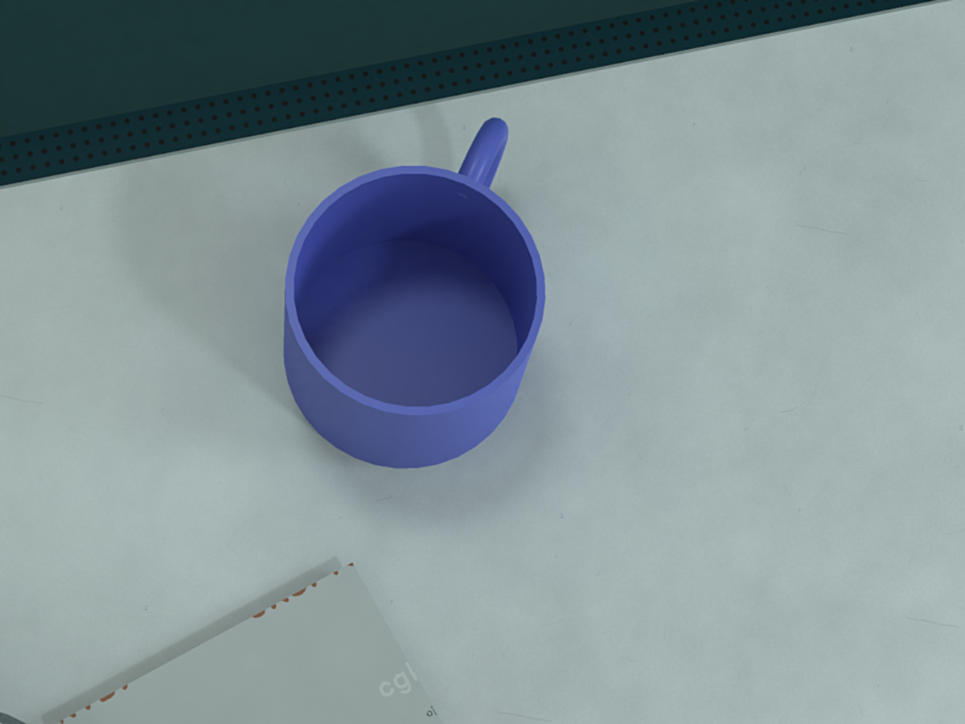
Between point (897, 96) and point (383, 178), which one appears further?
point (897, 96)

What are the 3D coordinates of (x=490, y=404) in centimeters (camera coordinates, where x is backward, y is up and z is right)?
(-97.2, -1.5, 0.3)

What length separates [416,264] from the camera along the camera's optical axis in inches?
41.09

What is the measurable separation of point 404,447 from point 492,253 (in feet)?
0.268

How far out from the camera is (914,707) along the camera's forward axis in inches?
40.06

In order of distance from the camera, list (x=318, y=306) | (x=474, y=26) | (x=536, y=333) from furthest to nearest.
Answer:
1. (x=474, y=26)
2. (x=318, y=306)
3. (x=536, y=333)

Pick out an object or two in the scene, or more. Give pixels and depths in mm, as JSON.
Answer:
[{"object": "mug", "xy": [412, 310], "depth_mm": 1039}]

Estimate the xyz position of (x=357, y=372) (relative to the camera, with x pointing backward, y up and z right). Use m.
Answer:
(-1.031, -0.004, -0.047)

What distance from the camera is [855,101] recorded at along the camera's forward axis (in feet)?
3.542

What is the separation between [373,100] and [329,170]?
3.158ft

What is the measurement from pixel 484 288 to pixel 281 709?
0.178 m

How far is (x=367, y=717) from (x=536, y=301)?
0.539 ft

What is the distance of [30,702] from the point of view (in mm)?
993

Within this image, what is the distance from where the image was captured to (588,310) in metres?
1.048

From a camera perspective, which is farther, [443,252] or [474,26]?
[474,26]

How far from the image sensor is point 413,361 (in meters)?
1.034

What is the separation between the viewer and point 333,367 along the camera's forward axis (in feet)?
3.381

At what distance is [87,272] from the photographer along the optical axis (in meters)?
1.037
